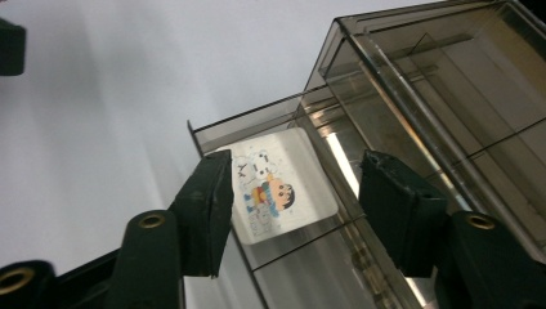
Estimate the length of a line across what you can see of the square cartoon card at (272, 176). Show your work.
Real size ~ 5.5 cm
Endpoints: (259, 137), (290, 229)
Size in the image = sqrt((290 - 259)**2 + (229 - 137)**2) = 97 px
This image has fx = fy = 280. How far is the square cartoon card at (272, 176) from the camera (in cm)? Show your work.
Distance from the camera = focal length * real size / size in the image = 280 * 5.5 / 97 = 15.9 cm
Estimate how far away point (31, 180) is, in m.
0.17
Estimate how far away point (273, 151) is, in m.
0.16
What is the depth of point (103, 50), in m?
0.23
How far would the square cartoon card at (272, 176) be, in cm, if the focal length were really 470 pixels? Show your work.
Distance from the camera = focal length * real size / size in the image = 470 * 5.5 / 97 = 26.6 cm
